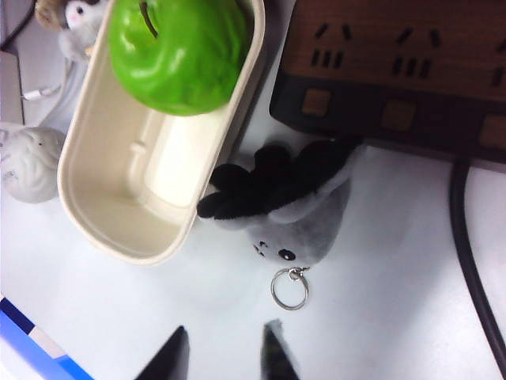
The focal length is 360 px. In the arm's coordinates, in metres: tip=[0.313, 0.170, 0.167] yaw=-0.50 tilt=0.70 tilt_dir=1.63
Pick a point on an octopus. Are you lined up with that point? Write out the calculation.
Octopus: pixel (304, 222)
Where the gripper would land if it went straight down: (337, 256)
Gap right in the image ≈ -0.004 m
Gap up in the image ≈ 0.024 m
Image right, in the arm's axes = (cos(yaw), sin(yaw)) = (cos(-0.50), sin(-0.50)) = (0.878, -0.479)
Image up, in the arm's axes = (-sin(yaw), cos(yaw)) = (0.479, 0.878)
Move = gap right × image right + gap up × image up = -0.004 × (0.878, -0.479) + 0.024 × (0.479, 0.878) = (0.008, 0.023) m
Goal = tip + move = (0.313, 0.170) + (0.008, 0.023) = (0.321, 0.193) m
Length of the move = √(0.008² + 0.023²) = 0.024 m
Lined up (within 0.02 m)? 0.024 ≥ 0.02, so no
